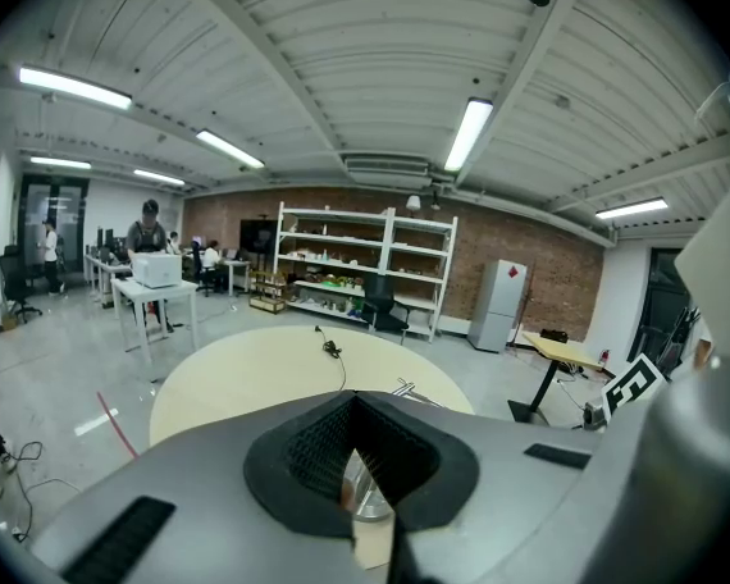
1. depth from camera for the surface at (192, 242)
315.6 cm or so.
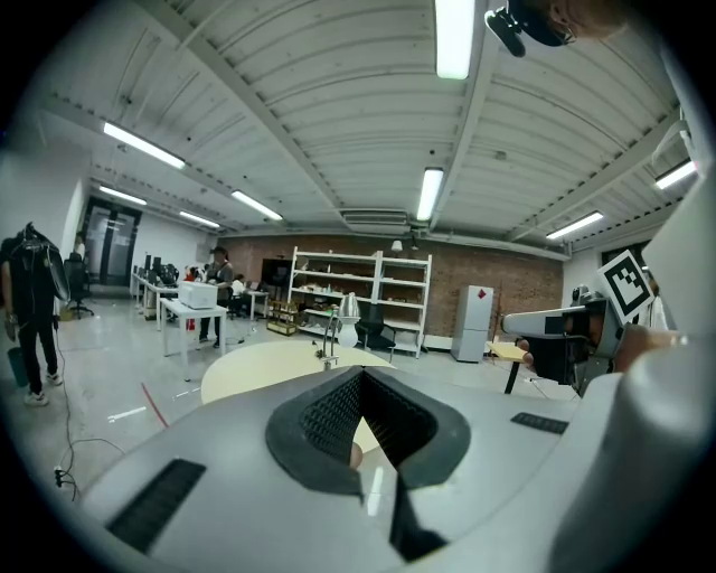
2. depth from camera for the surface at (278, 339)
304.9 cm or so.
